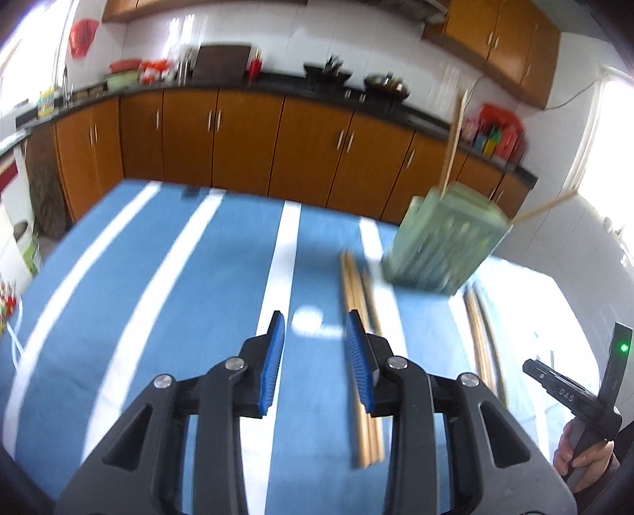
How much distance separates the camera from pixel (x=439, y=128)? ~1.636 m
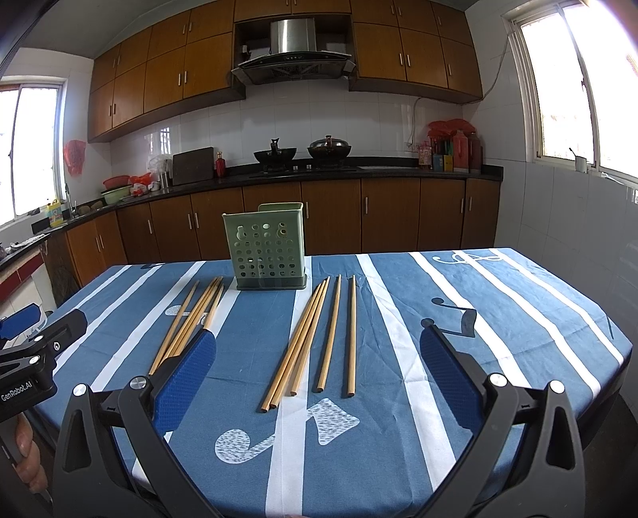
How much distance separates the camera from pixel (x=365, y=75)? ~1.401 m
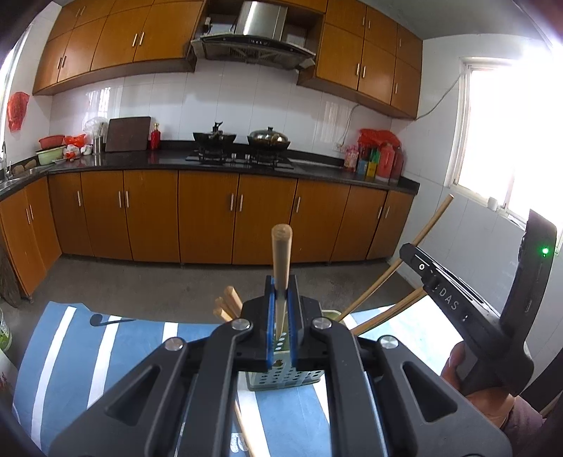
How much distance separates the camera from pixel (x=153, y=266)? ~1.428 m
